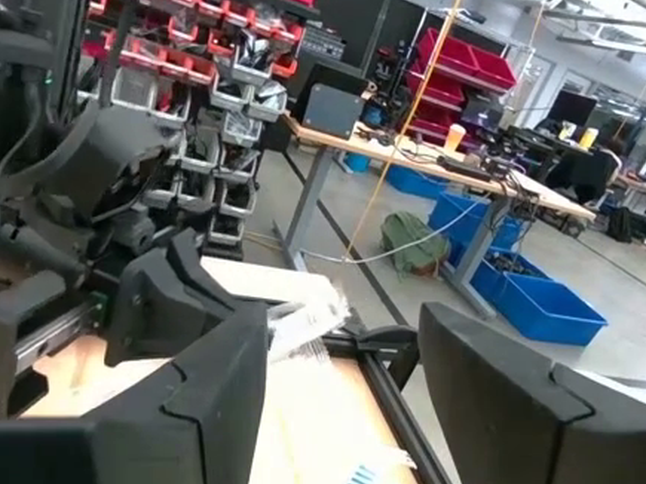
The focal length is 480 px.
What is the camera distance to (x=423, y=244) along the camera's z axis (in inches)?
120.93

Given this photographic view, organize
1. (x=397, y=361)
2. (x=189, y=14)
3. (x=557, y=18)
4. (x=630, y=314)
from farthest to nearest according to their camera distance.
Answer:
1. (x=557, y=18)
2. (x=630, y=314)
3. (x=189, y=14)
4. (x=397, y=361)

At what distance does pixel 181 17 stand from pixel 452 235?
2225 mm

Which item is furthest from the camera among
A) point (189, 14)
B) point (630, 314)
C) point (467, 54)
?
point (467, 54)

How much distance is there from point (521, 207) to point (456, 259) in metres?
0.521

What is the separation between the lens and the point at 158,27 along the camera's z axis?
1804mm

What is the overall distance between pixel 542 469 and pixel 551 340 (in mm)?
3232

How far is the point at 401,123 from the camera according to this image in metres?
2.707

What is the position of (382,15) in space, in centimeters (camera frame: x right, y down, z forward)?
(53.9, -208.7, 442.2)

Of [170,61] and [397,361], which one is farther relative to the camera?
[170,61]

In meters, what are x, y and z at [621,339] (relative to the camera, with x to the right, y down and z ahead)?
(2.012, 0.658, 3.342)

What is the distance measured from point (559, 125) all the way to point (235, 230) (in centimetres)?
416.8

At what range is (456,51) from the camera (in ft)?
14.929

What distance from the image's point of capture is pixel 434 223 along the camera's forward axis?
3466mm

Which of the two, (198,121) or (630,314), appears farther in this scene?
(630,314)

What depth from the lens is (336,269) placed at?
110.22 inches

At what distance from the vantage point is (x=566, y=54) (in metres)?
5.329

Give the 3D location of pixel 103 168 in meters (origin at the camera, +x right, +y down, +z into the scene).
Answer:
(-0.104, -0.035, 0.220)

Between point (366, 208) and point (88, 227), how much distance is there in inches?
145.31

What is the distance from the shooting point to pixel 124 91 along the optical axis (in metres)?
1.856

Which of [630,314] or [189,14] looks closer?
[189,14]

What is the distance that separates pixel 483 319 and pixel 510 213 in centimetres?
65.4

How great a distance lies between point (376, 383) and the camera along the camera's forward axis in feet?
1.713
